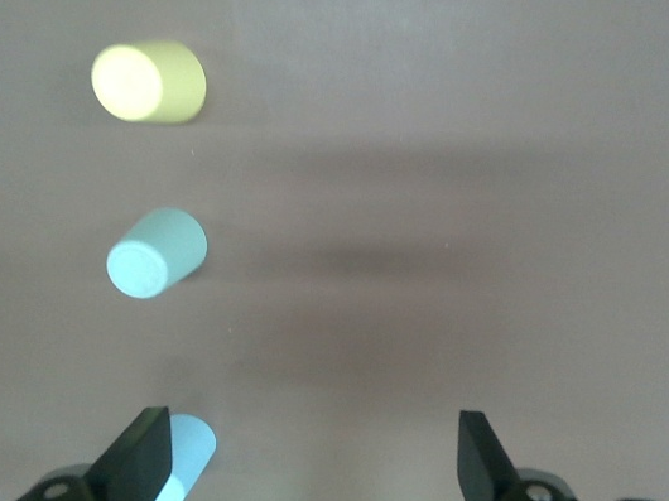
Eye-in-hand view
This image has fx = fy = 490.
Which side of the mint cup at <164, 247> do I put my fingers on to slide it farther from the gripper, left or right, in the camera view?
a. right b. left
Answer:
a. right
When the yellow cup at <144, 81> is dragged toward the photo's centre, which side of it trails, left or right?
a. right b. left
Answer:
b. left
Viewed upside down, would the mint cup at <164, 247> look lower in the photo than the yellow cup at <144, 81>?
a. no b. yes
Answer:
a. no
